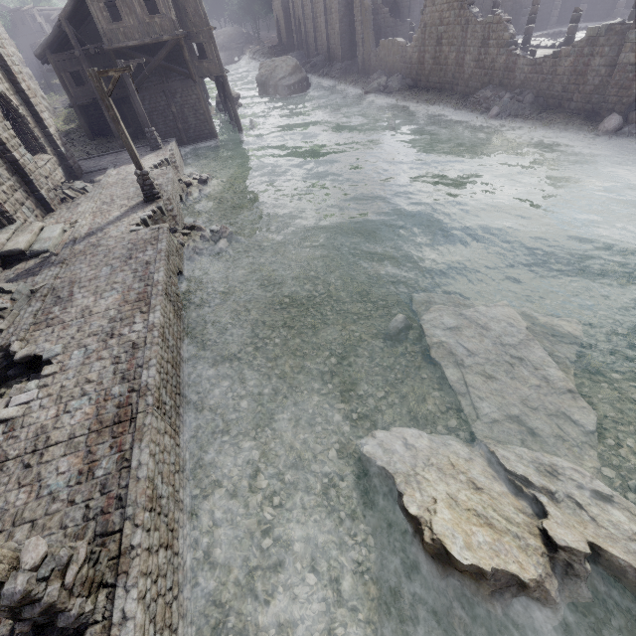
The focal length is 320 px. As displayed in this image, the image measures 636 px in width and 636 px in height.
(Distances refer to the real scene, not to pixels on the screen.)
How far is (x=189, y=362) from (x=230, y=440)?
9.72 feet

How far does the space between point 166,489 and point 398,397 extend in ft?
17.8

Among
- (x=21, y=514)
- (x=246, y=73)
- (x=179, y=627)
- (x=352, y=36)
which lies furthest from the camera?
(x=246, y=73)

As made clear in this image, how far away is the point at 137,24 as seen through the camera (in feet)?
67.6

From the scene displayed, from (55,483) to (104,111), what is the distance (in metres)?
29.0

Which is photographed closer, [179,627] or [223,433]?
[179,627]

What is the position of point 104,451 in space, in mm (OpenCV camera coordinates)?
(-3857, 2418, 5754)

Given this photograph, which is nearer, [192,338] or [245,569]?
[245,569]

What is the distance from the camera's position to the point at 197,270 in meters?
12.9

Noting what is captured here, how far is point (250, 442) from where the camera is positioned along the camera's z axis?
24.2ft

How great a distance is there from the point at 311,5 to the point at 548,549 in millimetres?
60283

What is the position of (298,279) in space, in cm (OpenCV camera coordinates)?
(-74, -146, 1211)

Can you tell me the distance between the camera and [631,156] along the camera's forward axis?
49.8 feet

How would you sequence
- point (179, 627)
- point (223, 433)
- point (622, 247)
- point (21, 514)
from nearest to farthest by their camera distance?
point (179, 627) < point (21, 514) < point (223, 433) < point (622, 247)

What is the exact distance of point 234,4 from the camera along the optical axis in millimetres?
67688

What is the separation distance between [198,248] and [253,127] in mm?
23823

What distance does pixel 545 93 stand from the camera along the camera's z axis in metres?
20.3

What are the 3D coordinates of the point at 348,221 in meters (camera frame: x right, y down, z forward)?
(1.46, -4.67, 15.34)

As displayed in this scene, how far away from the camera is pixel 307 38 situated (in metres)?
48.8

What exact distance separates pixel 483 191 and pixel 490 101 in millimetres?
12210

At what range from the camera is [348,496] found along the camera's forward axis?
644 centimetres

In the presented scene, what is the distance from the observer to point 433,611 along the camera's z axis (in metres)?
5.12

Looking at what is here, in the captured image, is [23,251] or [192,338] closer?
[192,338]
